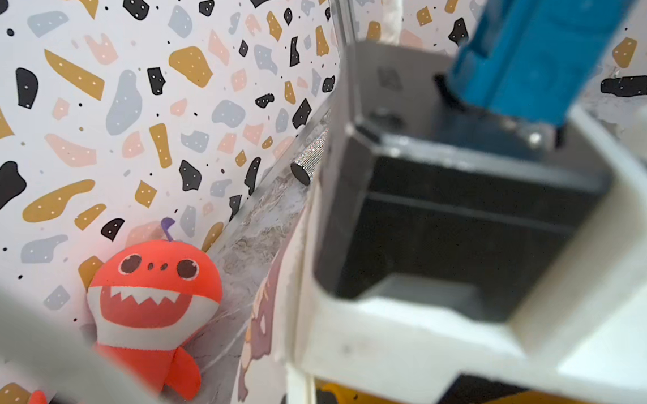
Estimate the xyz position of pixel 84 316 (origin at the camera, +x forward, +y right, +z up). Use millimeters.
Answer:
(398, -255, -114)

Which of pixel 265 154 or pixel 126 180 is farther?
pixel 265 154

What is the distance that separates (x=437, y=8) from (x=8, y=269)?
658 mm

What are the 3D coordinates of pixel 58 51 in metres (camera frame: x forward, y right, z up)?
(0.333, -0.238, 0.126)

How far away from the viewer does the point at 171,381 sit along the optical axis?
368 mm

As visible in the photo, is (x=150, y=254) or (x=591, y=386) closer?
(x=591, y=386)

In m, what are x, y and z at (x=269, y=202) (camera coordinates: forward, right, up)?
(0.536, -0.078, -0.001)

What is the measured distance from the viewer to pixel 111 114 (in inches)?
15.11

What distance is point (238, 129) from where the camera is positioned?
541mm

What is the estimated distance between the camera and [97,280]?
14.86 inches

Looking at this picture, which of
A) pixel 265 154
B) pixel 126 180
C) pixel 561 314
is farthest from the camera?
pixel 265 154

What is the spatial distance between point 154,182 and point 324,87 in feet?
1.238

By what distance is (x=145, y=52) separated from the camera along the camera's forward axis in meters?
0.403

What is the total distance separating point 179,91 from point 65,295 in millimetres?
239

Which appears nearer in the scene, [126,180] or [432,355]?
[432,355]

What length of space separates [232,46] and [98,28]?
0.178 meters

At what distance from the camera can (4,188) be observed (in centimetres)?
31.7

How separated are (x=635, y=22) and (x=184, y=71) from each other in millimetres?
601

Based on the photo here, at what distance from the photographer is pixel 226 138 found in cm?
52.6

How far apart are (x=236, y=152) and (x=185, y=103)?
0.108 meters

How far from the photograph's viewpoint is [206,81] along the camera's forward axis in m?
0.479

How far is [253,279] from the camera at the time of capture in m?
0.450

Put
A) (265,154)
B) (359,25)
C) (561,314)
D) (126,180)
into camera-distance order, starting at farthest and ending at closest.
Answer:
1. (359,25)
2. (265,154)
3. (126,180)
4. (561,314)
